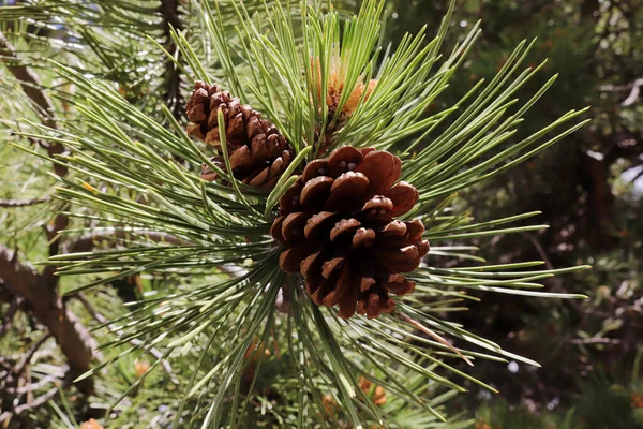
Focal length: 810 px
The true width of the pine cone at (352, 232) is 6.2 cm.
